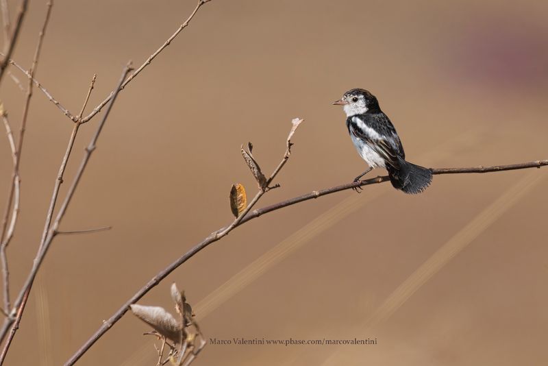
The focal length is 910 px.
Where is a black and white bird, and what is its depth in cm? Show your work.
Position in the image: (381, 141)
Edges: (345, 93), (418, 192)
Apparent span = √((418 − 345)² + (192 − 93)²) = 123 px
Real span ≈ 11.5 cm
Depth = focal length × real span ÷ apparent span = 910 × 11.5 ÷ 123 = 85.1 cm
